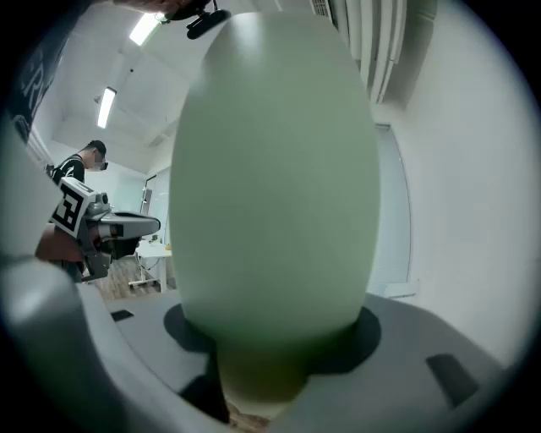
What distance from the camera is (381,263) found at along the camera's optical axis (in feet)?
2.72

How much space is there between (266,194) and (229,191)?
0.01 meters

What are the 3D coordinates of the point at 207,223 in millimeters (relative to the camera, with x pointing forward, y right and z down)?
(49, -26, 3)

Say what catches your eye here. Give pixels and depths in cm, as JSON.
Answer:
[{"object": "panel", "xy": [275, 168], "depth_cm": 4.8}]

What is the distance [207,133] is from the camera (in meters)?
0.05

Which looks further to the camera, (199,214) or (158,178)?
(158,178)

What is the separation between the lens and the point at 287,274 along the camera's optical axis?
52 mm

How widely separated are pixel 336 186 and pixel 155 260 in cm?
232.8

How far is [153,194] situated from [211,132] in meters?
3.61

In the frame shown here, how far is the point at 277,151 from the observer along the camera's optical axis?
4.8 cm

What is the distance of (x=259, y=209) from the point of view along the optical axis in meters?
0.05

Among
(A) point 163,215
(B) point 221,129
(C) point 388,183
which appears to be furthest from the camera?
(A) point 163,215

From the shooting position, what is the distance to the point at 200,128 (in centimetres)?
4.5

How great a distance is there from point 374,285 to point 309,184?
1.32 meters

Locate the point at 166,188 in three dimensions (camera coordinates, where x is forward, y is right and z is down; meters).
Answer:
(2.088, -2.062, -0.534)

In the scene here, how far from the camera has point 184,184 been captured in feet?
0.16

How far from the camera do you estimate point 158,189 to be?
2270mm

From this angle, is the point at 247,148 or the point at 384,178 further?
the point at 384,178
